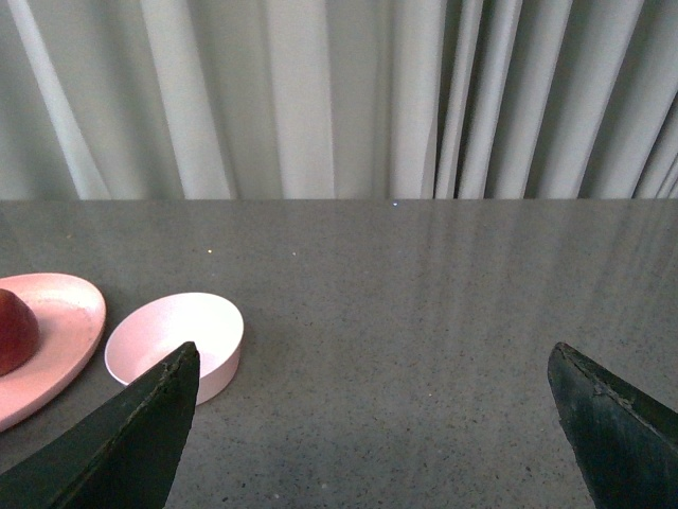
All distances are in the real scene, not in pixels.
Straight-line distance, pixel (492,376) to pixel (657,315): 23 centimetres.
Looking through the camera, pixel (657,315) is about 47 centimetres away.
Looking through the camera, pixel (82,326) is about 46 centimetres away.
